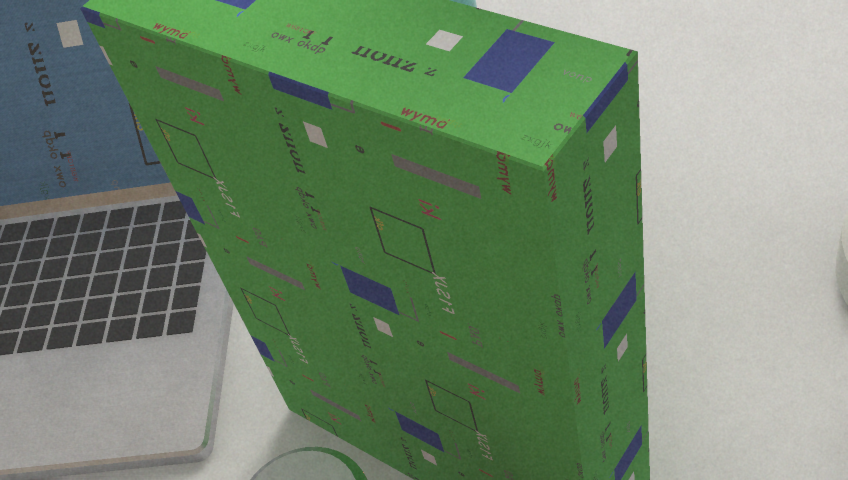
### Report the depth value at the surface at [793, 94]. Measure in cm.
66.4

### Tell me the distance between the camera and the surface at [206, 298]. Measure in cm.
62.3

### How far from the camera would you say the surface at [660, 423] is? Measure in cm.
52.7

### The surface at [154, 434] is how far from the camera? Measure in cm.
56.4

